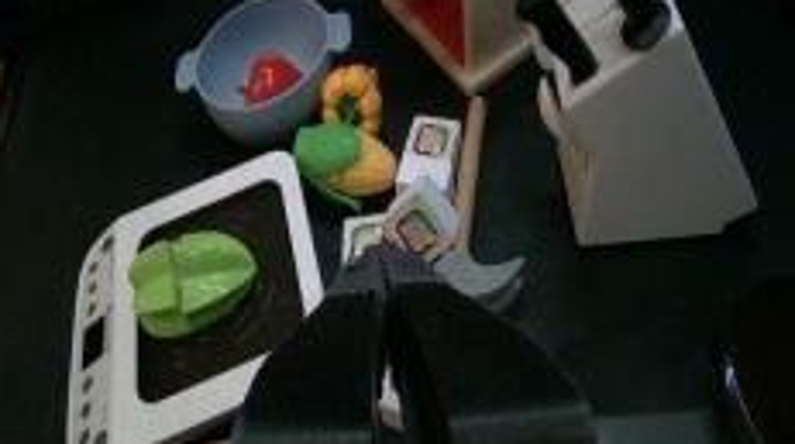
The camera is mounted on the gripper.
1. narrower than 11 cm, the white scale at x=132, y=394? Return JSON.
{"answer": false}
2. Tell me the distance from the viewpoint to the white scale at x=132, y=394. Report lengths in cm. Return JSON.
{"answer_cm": 34.6}
